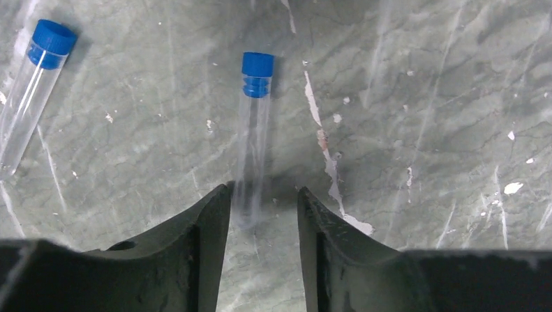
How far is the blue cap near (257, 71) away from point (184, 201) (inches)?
3.1 inches

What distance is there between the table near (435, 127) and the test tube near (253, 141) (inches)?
3.3 inches

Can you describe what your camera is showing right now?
Two clear tubes with blue caps lie on a grey, marbled surface with whitish streaks, and the dark fingers of my gripper are at the bottom of the view.

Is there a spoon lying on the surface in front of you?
No, there isn't.

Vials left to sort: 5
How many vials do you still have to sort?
I still have 5 vials left to sort.

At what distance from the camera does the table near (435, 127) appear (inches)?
5.4 inches

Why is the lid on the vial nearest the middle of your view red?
The lid on that vial is actually blue, not red.

